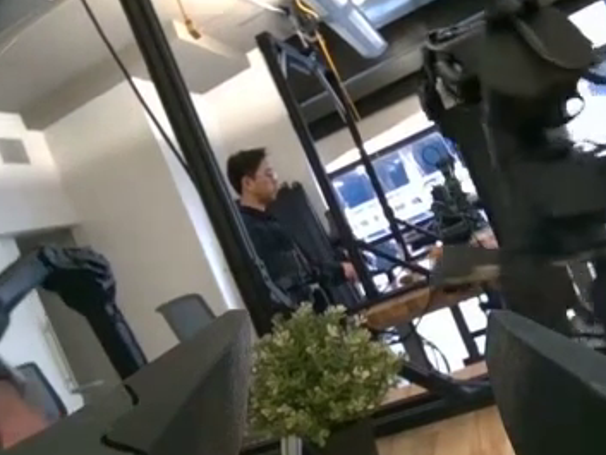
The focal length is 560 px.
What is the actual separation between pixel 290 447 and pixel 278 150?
11.711 ft

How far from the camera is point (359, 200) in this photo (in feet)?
13.177

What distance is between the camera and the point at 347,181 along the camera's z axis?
13.279 feet

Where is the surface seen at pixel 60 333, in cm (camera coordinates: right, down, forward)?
(-164.1, 72.5, 385.4)

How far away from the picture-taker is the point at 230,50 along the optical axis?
14.122ft

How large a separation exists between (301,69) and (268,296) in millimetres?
2261

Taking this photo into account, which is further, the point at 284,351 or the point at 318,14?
the point at 318,14

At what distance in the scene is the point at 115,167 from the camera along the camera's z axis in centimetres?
424.0

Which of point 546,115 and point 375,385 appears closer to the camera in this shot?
point 546,115

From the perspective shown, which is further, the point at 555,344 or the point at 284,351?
the point at 284,351

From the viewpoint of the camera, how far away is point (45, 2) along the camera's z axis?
262.2cm

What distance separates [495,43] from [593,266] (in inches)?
6.18

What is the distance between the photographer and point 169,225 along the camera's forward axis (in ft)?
13.391

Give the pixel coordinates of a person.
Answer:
[256, 206]

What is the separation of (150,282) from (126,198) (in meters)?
0.654

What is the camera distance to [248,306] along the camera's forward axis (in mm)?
793

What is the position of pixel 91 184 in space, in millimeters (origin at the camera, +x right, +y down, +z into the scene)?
(-1593, -323, 4309)

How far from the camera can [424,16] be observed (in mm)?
4330
